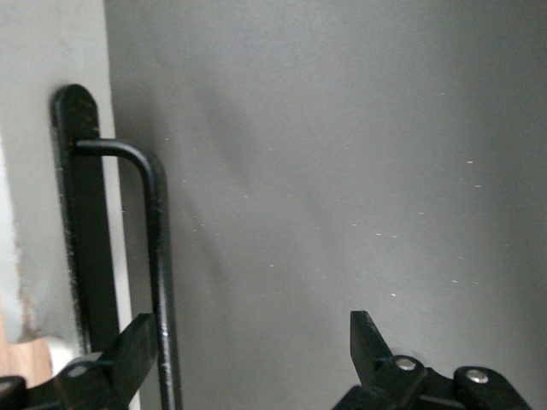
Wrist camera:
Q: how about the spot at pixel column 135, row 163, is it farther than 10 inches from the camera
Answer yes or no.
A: no
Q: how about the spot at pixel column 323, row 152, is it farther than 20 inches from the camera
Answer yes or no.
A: no
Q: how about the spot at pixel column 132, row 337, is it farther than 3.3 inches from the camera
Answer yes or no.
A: yes
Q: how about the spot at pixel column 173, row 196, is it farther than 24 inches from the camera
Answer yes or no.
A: no
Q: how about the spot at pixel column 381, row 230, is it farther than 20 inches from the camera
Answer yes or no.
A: no
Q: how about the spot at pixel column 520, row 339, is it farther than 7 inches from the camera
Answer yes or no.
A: yes
